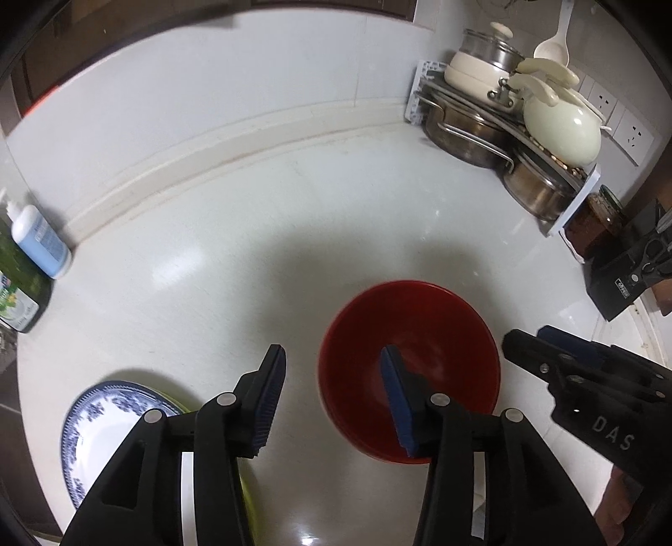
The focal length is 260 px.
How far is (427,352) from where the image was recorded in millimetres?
184

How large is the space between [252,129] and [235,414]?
15.42 inches

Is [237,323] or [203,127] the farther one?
[203,127]

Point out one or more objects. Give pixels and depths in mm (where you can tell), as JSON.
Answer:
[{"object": "corner rack", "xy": [516, 132], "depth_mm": 279}, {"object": "blue-and-white plate", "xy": [104, 420]}, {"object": "black block", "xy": [626, 273]}, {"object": "red bowl", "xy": [419, 353], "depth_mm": 186}, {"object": "cream pot", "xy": [563, 130]}]

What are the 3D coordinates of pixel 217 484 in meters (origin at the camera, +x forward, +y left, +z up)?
(0.043, 0.027, -0.047)

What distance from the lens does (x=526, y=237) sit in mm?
323

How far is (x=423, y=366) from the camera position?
0.183 m

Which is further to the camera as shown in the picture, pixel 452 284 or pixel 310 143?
pixel 310 143

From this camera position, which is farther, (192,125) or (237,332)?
(192,125)

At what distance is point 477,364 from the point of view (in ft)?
0.504

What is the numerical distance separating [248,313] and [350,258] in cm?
11.8

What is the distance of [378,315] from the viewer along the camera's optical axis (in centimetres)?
17.4

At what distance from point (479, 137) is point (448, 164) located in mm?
87

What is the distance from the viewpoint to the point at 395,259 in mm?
274

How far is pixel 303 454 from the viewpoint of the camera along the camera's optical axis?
0.568 feet

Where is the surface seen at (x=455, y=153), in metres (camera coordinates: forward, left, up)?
(0.410, -0.234, 0.253)

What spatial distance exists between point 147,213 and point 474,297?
0.440 meters

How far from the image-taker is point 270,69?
0.267 m
